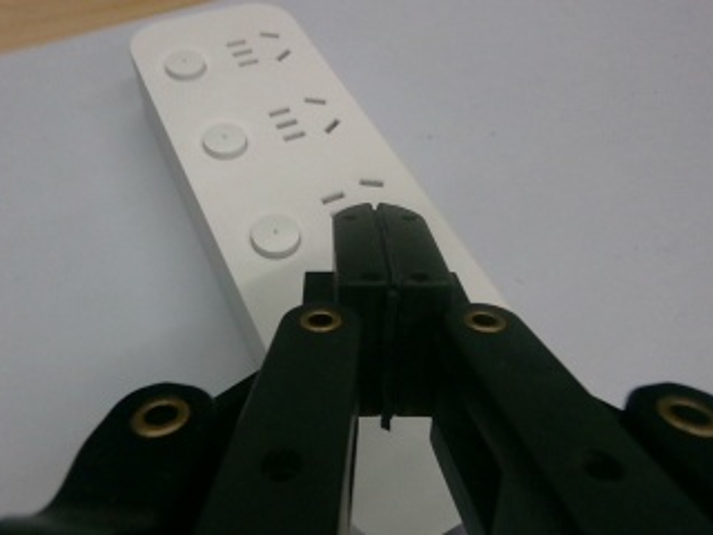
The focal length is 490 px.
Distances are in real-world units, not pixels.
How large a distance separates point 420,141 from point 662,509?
18.8 cm

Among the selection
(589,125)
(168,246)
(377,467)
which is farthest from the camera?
(589,125)

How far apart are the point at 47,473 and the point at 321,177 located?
0.384 feet

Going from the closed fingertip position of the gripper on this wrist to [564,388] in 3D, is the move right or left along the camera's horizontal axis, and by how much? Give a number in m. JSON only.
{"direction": "right", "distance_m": 0.021}

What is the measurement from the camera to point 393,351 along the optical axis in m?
0.09

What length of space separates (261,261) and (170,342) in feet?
0.15

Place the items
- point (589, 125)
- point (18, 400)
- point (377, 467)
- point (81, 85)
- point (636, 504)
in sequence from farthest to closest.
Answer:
1. point (589, 125)
2. point (81, 85)
3. point (18, 400)
4. point (377, 467)
5. point (636, 504)

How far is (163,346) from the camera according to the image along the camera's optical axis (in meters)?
0.15

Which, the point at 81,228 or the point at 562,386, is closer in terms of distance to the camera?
the point at 562,386

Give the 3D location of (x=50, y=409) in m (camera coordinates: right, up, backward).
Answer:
(-0.091, -0.042, -0.140)

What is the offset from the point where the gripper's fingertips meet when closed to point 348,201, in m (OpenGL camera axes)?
(-0.009, 0.023, -0.040)

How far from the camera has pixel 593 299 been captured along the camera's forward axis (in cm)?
18.3

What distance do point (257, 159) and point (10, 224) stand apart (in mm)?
97

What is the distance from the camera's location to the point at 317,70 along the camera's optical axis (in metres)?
0.18

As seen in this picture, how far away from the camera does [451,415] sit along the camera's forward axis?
3.08 inches

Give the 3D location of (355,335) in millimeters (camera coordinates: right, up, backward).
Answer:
(0, -10, -74)

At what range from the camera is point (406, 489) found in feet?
0.32

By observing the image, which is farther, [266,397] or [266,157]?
[266,157]

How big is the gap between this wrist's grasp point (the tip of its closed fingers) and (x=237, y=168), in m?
0.07

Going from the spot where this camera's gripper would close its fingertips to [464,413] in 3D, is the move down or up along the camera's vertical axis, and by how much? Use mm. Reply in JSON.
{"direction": "down", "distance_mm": 20}

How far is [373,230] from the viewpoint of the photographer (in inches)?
4.05

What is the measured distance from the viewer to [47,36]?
25.2 cm

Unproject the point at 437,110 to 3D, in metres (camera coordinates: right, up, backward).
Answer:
(0.038, 0.075, -0.231)

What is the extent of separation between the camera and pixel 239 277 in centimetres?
13.4

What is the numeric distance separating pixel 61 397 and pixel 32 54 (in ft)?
0.56

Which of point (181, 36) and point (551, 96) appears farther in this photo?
point (551, 96)

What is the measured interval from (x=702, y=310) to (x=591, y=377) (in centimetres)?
5.9
